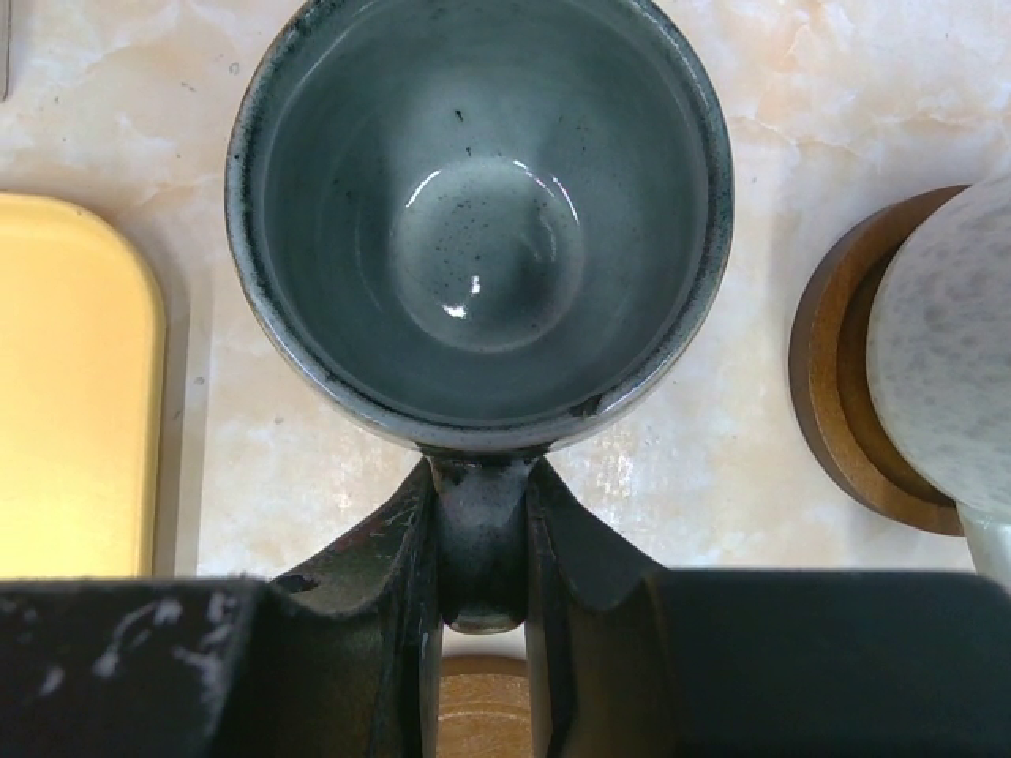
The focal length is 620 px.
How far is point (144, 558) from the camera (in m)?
0.18
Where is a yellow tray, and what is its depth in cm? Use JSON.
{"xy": [82, 322], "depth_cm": 17.9}
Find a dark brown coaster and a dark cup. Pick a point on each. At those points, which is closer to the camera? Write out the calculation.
Dark brown coaster: pixel (855, 450), depth ≈ 18.8 cm
Dark cup: pixel (482, 188), depth ≈ 13.2 cm
Depths: 13.2 < 18.8
Answer: dark cup
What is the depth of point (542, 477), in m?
0.13
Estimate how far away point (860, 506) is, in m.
0.20
